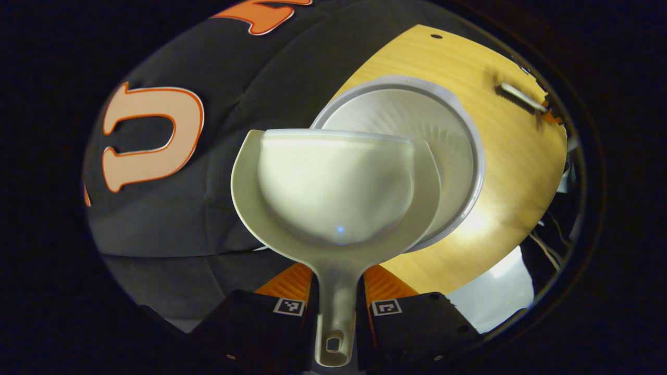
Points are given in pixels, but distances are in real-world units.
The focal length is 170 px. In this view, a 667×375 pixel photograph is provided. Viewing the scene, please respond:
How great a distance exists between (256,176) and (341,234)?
0.378 ft

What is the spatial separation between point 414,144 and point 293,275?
0.20 meters

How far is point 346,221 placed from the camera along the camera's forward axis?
0.550ft

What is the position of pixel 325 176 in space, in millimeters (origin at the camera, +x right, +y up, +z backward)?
(-7, 16, -175)

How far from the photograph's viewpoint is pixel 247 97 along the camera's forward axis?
0.869 ft

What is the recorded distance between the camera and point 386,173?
0.574ft

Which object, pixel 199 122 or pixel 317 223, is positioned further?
pixel 199 122

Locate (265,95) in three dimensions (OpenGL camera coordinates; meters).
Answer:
(-0.148, 0.236, -0.290)

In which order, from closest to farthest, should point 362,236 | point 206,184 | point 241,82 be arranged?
point 362,236, point 241,82, point 206,184

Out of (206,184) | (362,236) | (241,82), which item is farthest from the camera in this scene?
(206,184)

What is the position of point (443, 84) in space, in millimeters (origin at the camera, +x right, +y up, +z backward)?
(326, 353, -310)

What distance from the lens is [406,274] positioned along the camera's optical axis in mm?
407

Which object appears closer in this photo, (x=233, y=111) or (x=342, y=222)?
(x=342, y=222)

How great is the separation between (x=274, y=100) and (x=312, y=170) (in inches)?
10.99

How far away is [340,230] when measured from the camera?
0.17m

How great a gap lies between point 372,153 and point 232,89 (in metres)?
0.30

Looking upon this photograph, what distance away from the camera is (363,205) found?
6.72 inches

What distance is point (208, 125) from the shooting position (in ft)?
0.84

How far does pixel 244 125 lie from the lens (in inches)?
12.55

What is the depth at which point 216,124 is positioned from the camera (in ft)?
0.88

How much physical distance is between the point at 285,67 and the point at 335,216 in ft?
1.17

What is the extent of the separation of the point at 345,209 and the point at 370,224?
3.2cm

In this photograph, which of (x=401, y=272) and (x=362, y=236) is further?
(x=401, y=272)
